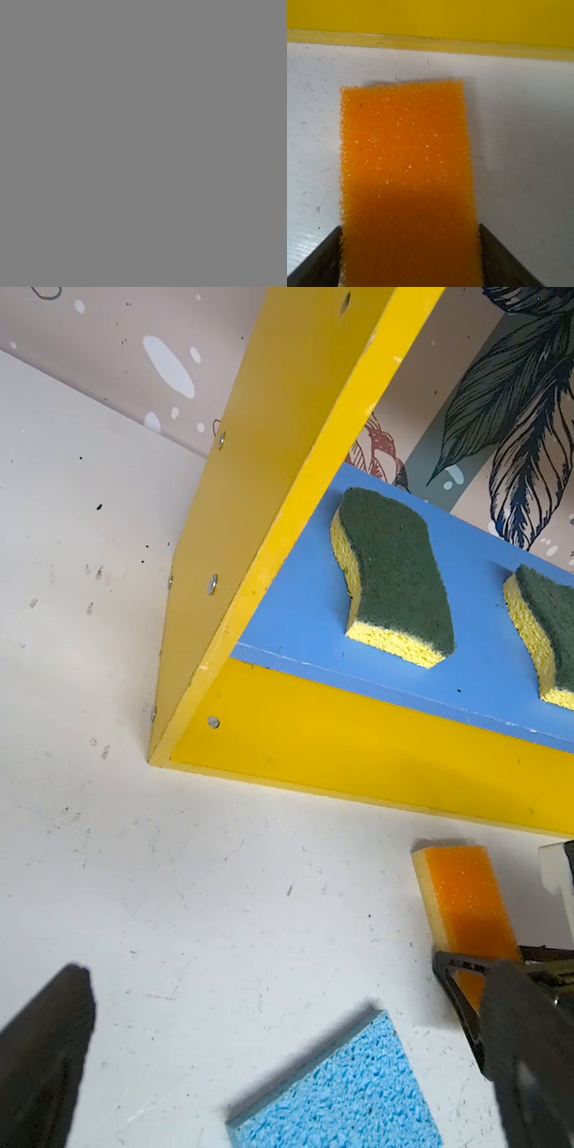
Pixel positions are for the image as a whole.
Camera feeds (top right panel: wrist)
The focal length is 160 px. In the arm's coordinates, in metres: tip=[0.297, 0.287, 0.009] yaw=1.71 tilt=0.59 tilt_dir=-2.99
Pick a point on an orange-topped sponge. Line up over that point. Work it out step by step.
Orange-topped sponge: pixel (405, 149)
Spot straight below the gripper: (408, 231)
Error right in the image ≈ -0.002 m
Error up in the image ≈ 0.046 m
Image right, in the arm's axes = (cos(yaw), sin(yaw)) = (cos(1.71), sin(1.71)) = (-0.139, 0.990)
Image up, in the arm's axes = (-sin(yaw), cos(yaw)) = (-0.990, -0.139)
Move = error right × image right + error up × image up = -0.002 × (-0.139, 0.990) + 0.046 × (-0.990, -0.139) = (-0.045, -0.008) m
Goal = tip + move = (0.297, 0.287) + (-0.045, -0.008) = (0.252, 0.279) m
Length of the move = √((-0.045)² + (-0.008)²) = 0.046 m
Lined up already (within 0.02 m)? 0.046 ≥ 0.02, so no
